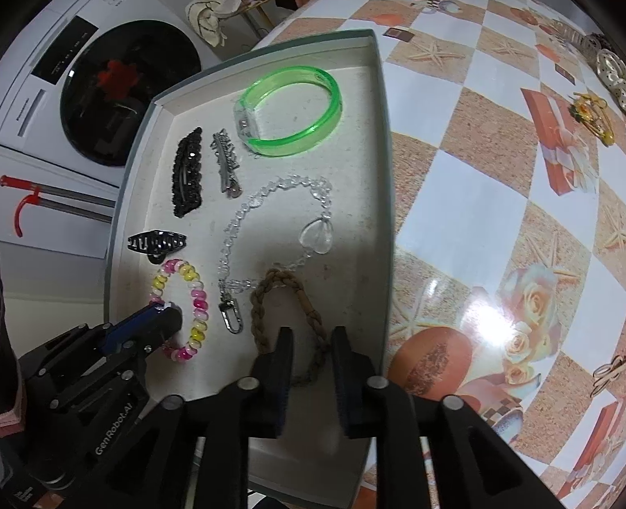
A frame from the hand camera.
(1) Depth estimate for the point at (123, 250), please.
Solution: 172 millimetres.
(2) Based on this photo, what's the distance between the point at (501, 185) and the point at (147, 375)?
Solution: 301 millimetres.
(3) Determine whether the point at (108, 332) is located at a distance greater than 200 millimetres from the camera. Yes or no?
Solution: No.
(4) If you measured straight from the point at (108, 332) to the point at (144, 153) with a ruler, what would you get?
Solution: 163 millimetres.
